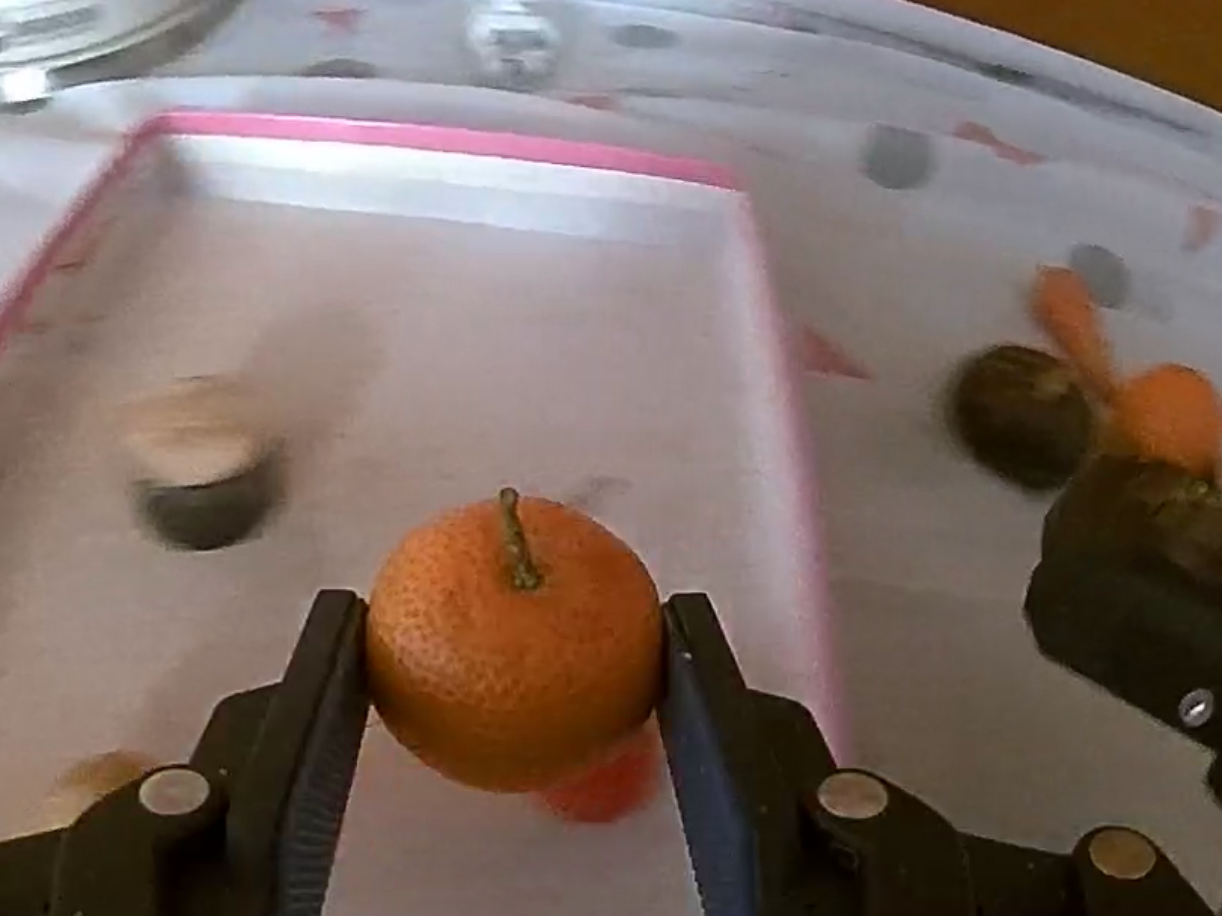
width of the orange mandarin - 36 millimeters.
the orange mandarin at (508, 638)–the pink tray at (779, 406) distance - 118 millimeters.
